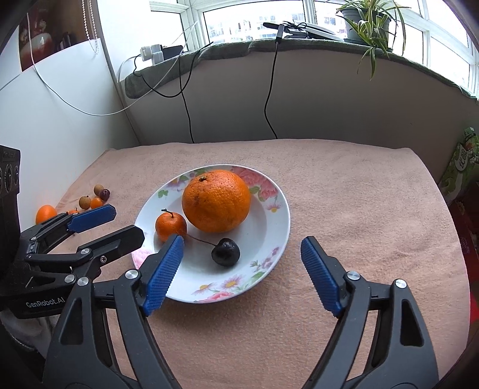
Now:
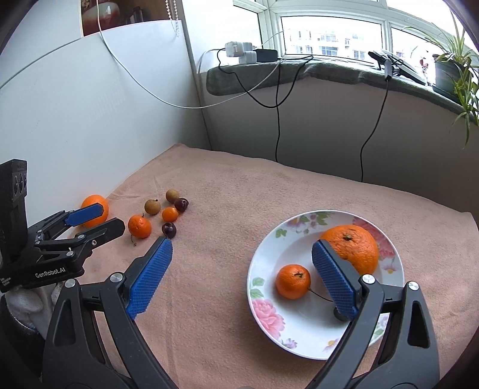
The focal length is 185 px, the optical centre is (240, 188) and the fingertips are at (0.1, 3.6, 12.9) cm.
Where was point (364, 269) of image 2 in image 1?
[219, 204]
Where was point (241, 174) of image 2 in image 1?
[149, 159]
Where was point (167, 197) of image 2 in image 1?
[94, 191]
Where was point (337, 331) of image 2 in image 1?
[217, 277]
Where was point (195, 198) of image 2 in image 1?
[115, 187]
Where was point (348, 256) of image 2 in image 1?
[199, 193]
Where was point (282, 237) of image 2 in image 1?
[164, 197]
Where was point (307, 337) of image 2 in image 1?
[183, 282]
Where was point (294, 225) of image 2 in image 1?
[175, 185]
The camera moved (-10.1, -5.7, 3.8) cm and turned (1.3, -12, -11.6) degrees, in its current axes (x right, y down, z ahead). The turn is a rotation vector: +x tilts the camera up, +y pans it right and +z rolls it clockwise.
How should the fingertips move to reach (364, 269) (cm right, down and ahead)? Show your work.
Same point in image 1: (219, 204)
Lens distortion: too large to triangulate
Depth by eye ≈ 13.0 cm
Right of the camera ≈ 11.4 cm
Down from the camera ≈ 7.4 cm
From the fingertips = (right, down, depth) - fingertips = (11.4, 7.4, 13.0) - (0.1, 3.6, 12.9) = (11.3, 3.8, 0.1) cm
Between the fingers? no
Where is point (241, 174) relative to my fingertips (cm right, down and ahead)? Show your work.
Same point in image 1: (149, 159)
Lens distortion: too large to triangulate
Depth by eye ≈ 35.3 cm
Right of the camera ≈ 0.1 cm
Down from the camera ≈ -2.8 cm
From the fingertips = (right, down, depth) - fingertips = (0.1, -2.8, 35.3) - (0.1, 3.6, 12.9) = (0.0, -6.4, 22.4) cm
Between the fingers? no
